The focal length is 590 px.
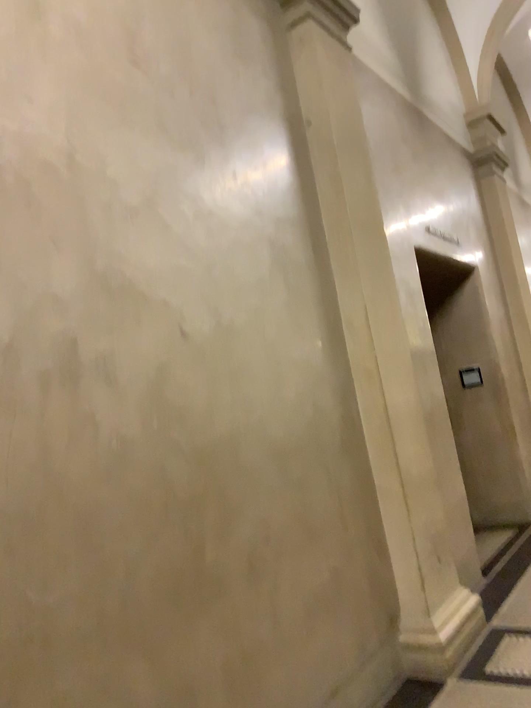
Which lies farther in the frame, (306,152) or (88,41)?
(306,152)

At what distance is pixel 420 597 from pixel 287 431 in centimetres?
137

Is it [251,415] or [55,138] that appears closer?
[55,138]

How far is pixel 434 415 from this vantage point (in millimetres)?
4254

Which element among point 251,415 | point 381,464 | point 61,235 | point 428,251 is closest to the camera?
point 61,235

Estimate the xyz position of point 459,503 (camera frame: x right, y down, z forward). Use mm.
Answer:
(1415, 1140, 4266)

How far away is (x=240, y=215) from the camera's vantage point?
294 cm

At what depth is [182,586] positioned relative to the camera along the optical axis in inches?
84.2

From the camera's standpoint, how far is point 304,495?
289cm

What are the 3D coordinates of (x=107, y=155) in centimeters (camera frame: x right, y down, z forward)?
(-61, -74, 228)

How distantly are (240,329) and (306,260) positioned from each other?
83cm

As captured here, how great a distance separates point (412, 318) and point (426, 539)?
1.54 meters

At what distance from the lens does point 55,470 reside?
1823 millimetres

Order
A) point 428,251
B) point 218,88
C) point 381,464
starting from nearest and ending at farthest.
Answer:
point 218,88, point 381,464, point 428,251

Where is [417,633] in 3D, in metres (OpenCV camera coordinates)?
(0.85, 1.59, 3.26)

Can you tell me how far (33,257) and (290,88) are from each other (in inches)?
91.9

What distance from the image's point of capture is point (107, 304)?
6.97 feet

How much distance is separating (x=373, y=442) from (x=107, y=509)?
1871 mm

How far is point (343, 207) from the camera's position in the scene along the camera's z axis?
3625 mm

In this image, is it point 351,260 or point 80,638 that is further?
point 351,260

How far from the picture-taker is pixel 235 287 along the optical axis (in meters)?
2.78

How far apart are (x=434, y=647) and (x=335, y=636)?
2.47ft

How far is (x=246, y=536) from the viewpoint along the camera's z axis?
2.48 meters
